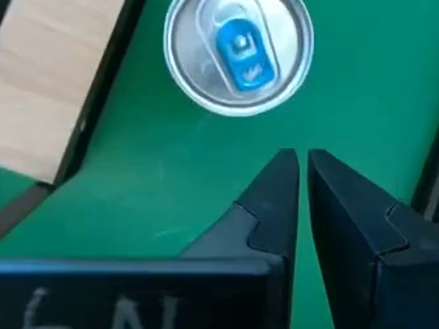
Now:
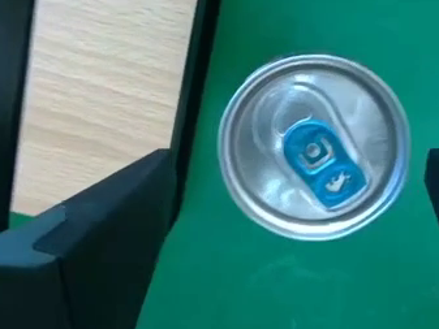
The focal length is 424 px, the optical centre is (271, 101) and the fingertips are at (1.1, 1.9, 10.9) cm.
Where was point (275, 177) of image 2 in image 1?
[204, 61]
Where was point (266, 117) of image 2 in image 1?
[208, 9]
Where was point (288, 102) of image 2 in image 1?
[228, 0]
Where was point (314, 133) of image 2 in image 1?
[245, 27]
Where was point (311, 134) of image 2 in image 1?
[242, 28]
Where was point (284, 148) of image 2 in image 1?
[217, 35]
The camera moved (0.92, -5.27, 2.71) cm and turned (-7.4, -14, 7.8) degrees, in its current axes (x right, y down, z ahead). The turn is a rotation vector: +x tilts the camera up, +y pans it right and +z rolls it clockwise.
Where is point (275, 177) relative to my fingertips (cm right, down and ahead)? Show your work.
In image 1: (204, 61)
Lens distortion: small
Without the rotation = (204, 61) rotated by (7.4, 14, -7.8) degrees = (299, 8)
Disparity in y = 8 − 177 = -169 px
Pixels from centre = 8 − 101 = -93 px
Depth = (focal length × move down − pixels from centre × move ahead) / disparity = (424 × (-5.27) − (-93) × 2.71) / (-169) = (-2234.48 − (-252.03)) / (-169) = -1982.45 / (-169) = 11.7 cm
Right of the camera = (x − centre x) × depth / focal length = (275 − 271) × 11.7 / 424 = 0.1 cm
Down from the camera = (y − centre y) × depth / focal length = (177 − 101) × 11.7 / 424 = 2.1 cm
Offset = (right, down, depth) − fingertips = (0.1, 2.1, 11.7) − (1.1, 1.9, 10.9) = (-1.0, 0.2, 0.8) cm
Between the fingers? maybe
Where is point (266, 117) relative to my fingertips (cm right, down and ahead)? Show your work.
In image 1: (208, 9)
Lens distortion: small
Without the rotation = (208, 9) rotated by (7.4, 14, -7.8) degrees = (296, -47)
Disparity in y = -47 − 117 = -164 px
Pixels from centre = -47 − 101 = -148 px
Depth = (focal length × move down − pixels from centre × move ahead) / disparity = (424 × (-5.27) − (-148) × 2.71) / (-164) = (-2234.48 − (-401.08)) / (-164) = -1833.4 / (-164) = 11.2 cm
Right of the camera = (x − centre x) × depth / focal length = (266 − 271) × 11.2 / 424 = -0.1 cm
Down from the camera = (y − centre y) × depth / focal length = (117 − 101) × 11.2 / 424 = 0.4 cm
Offset = (right, down, depth) − fingertips = (-0.1, 0.4, 11.2) − (1.1, 1.9, 10.9) = (-1.2, -1.5, 0.3) cm
Between the fingers? maybe
